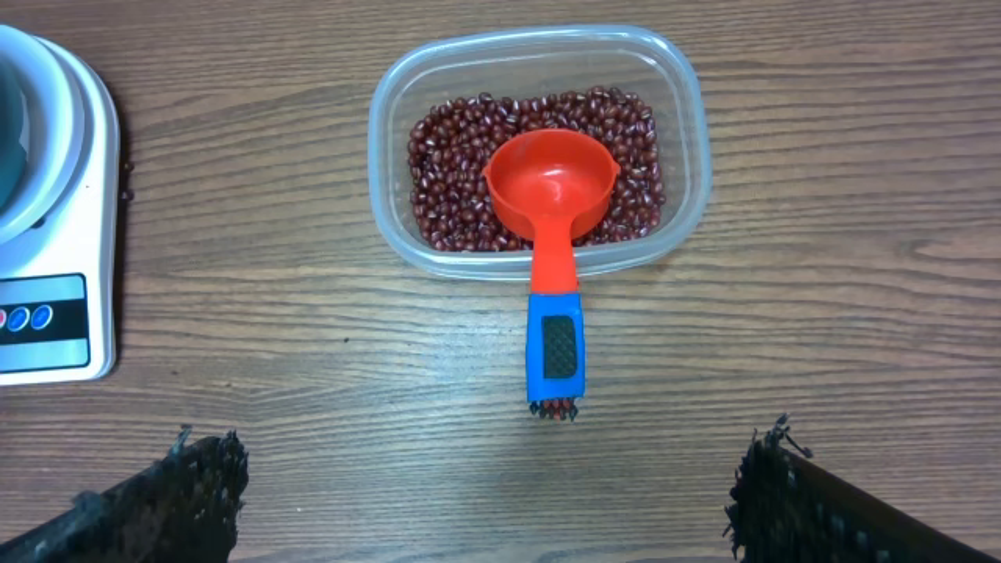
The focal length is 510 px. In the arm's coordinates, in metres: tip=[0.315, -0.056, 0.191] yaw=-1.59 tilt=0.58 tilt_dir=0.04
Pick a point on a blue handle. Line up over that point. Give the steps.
Blue handle: at (554, 349)
Where the gripper would land: (511, 391)
Gap right in the picture ~ 0.018 m
Gap up in the picture ~ 0.023 m
Picture right, in the arm's axes = (cos(yaw), sin(yaw)) = (cos(-1.59), sin(-1.59)) = (-0.019, -1.000)
Picture up, in the arm's axes = (-sin(yaw), cos(yaw)) = (1.000, -0.019)
Move = gap right * picture right + gap up * picture up = 0.018 * (-0.019, -1.000) + 0.023 * (1.000, -0.019) = (0.023, -0.018) m
New position = tip + move = (0.315, -0.056) + (0.023, -0.018) = (0.338, -0.074) m
Distance to move = sqrt(0.023**2 + (-0.018)**2) = 0.029 m
Lined up already (within 0.02 m)? 0.029 >= 0.02, so no
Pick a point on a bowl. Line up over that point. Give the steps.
Bowl: at (537, 61)
Where the gripper would land: (511, 391)
Gap right in the picture ~ 0.014 m
Gap up in the picture ~ 0.166 m
Picture right, in the arm's axes = (cos(yaw), sin(yaw)) = (cos(-1.59), sin(-1.59)) = (-0.019, -1.000)
Picture up, in the arm's axes = (-sin(yaw), cos(yaw)) = (1.000, -0.019)
Move = gap right * picture right + gap up * picture up = 0.014 * (-0.019, -1.000) + 0.166 * (1.000, -0.019) = (0.166, -0.017) m
New position = tip + move = (0.315, -0.056) + (0.166, -0.017) = (0.481, -0.073) m
Distance to move = sqrt(0.166**2 + (-0.017)**2) = 0.167 m
Lined up already (within 0.02 m)? 0.167 >= 0.02, so no
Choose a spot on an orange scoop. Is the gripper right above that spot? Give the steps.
Orange scoop: at (551, 171)
Where the gripper would land: (511, 391)
Gap right in the picture ~ 0.023 m
Gap up in the picture ~ 0.122 m
Picture right, in the arm's axes = (cos(yaw), sin(yaw)) = (cos(-1.59), sin(-1.59)) = (-0.019, -1.000)
Picture up, in the arm's axes = (-sin(yaw), cos(yaw)) = (1.000, -0.019)
Move = gap right * picture right + gap up * picture up = 0.023 * (-0.019, -1.000) + 0.122 * (1.000, -0.019) = (0.122, -0.025) m
New position = tip + move = (0.315, -0.056) + (0.122, -0.025) = (0.437, -0.081) m
Distance to move = sqrt(0.122**2 + (-0.025)**2) = 0.125 m
Lined up (within 0.02 m)? 0.125 >= 0.02, so no
